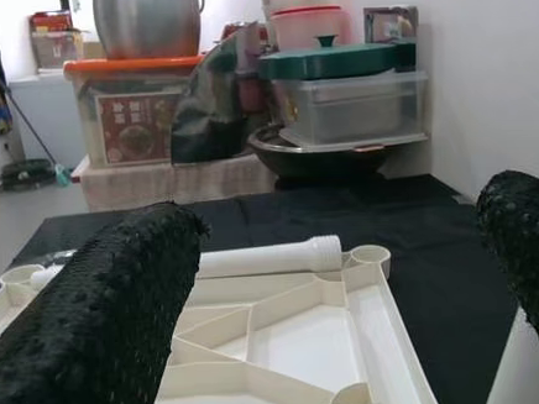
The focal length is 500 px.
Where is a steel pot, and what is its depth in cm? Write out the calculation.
Position in the image: (146, 6)
Edge pixels: (94, 12), (200, 12)
Span in the image = 200 - 94 = 106 px
Physical span ≈ 22.7 cm
Distance = focal length · physical span / span in the image = 500 · 22.7 / 106 = 107.1 cm
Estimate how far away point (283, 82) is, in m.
1.022
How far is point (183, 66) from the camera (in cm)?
109.4
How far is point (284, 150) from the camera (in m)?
0.953
